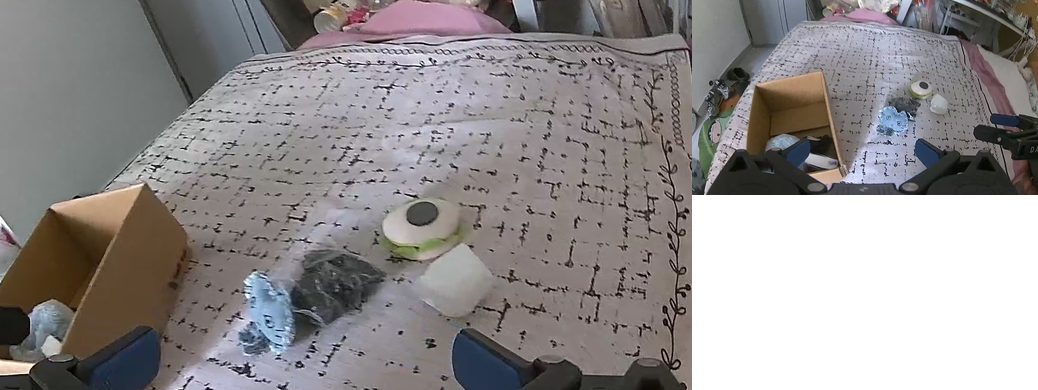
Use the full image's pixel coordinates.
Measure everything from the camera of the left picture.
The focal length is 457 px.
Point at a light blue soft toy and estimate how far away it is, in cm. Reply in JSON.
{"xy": [270, 307], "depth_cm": 31.9}
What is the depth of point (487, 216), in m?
0.349
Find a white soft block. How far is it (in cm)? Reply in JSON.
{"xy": [455, 285], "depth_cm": 28.5}
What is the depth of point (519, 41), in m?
0.549
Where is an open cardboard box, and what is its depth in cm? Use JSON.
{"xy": [121, 245], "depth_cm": 36.4}
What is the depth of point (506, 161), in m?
0.388
